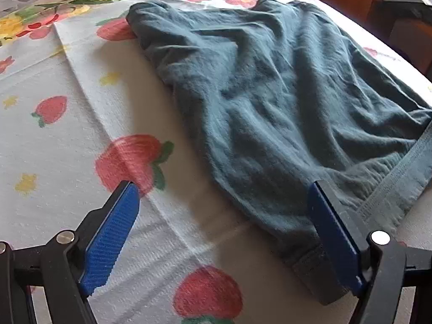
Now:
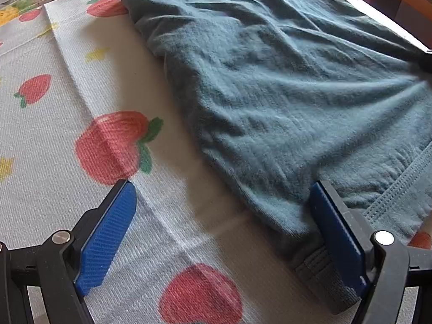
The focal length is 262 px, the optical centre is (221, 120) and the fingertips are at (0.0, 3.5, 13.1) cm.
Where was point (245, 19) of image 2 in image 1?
[244, 44]
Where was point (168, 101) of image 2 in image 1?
[177, 127]
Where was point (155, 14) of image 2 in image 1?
[163, 43]
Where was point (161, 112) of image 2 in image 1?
[172, 136]
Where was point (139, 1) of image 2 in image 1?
[147, 30]
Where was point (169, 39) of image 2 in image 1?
[177, 69]
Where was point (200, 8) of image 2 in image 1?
[204, 35]
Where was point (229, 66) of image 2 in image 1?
[225, 94]
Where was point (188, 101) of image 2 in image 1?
[195, 127]
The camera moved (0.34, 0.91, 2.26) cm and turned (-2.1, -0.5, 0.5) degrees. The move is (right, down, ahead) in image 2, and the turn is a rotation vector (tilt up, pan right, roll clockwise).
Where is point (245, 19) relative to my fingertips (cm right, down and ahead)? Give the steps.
Same point in image 1: (244, 44)
Lens distortion: too large to triangulate
Estimated depth ~ 18.9 cm
Right of the camera ~ 1.8 cm
Down from the camera ~ -7.7 cm
Offset = (right, down, depth) - fingertips = (1.8, -7.7, 18.9) - (0.0, 3.5, 13.1) = (1.8, -11.2, 5.8) cm
Between the fingers? no
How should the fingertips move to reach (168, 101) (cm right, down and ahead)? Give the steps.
Same point in image 1: (177, 127)
Lens distortion: small
Corrected for the turn = (177, 127) rotated by (2.1, 0.5, -0.5) degrees = (179, 118)
Disparity in y = 118 - 101 = 17 px
Pixels from centre = 118 - 120 = -2 px
Depth = (focal length * move down - pixels from centre * move ahead) / disparity = (262 * 0.91 - (-2) * 2.26) / 17 = (238.42 - (-4.52)) / 17 = 242.94 / 17 = 14.3 cm
Right of the camera = (x - centre x) * depth / focal length = (168 - 221) * 14.3 / 262 = -2.9 cm
Down from the camera = (y - centre y) * depth / focal length = (101 - 120) * 14.3 / 262 = -1.0 cm
Offset = (right, down, depth) - fingertips = (-2.9, -1.0, 14.3) - (0.0, 3.5, 13.1) = (-2.9, -4.5, 1.2) cm
Between the fingers? no
